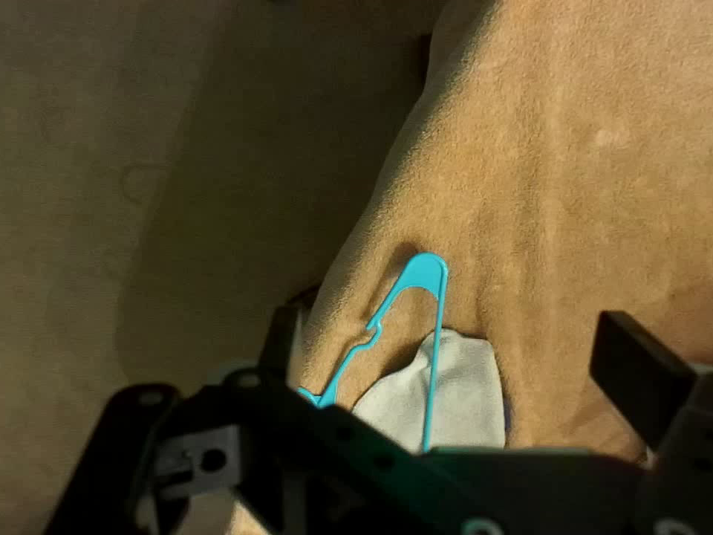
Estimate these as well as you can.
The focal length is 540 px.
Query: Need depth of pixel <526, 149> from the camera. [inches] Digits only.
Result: 22.2
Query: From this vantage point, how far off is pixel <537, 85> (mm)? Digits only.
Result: 543
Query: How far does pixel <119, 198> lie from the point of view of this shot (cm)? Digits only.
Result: 122.8
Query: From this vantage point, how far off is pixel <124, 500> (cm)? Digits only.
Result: 8.1
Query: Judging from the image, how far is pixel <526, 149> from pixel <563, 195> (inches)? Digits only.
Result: 2.6
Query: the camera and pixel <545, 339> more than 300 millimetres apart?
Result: Yep.
